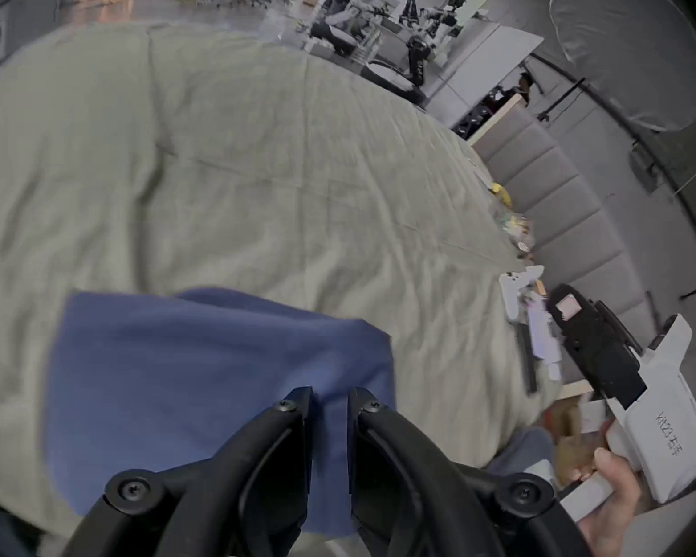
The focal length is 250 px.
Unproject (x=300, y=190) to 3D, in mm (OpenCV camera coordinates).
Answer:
(-57, -108, 296)

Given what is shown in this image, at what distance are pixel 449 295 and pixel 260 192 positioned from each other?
0.30 metres

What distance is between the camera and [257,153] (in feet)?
0.94

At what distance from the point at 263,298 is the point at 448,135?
1.05 m

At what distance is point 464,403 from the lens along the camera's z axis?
0.29 metres

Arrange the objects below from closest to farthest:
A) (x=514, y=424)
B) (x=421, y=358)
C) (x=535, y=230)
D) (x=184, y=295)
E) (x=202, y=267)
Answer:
(x=184, y=295), (x=202, y=267), (x=421, y=358), (x=514, y=424), (x=535, y=230)

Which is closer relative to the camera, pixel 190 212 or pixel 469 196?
pixel 190 212

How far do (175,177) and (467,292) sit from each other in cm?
45.2

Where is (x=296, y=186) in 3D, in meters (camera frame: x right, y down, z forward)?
(-0.062, -0.114, 0.296)

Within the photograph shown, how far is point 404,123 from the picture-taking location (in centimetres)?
66.8

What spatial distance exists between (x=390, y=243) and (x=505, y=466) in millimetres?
379

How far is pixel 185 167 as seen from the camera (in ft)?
0.72

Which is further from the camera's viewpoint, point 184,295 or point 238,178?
point 238,178

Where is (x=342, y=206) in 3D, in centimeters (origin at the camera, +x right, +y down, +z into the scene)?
(-0.7, -9.4, 32.4)

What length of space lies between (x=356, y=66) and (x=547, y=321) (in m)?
3.71

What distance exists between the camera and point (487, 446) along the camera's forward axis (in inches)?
11.10

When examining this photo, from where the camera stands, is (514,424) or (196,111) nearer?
(196,111)

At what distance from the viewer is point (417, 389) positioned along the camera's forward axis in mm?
260

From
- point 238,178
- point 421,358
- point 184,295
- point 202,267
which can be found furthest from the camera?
point 421,358

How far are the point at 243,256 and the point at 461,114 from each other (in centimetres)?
299.0

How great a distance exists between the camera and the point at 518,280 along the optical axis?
49.6cm

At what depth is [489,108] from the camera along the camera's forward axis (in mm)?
2762

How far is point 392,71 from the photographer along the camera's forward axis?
78.28 inches
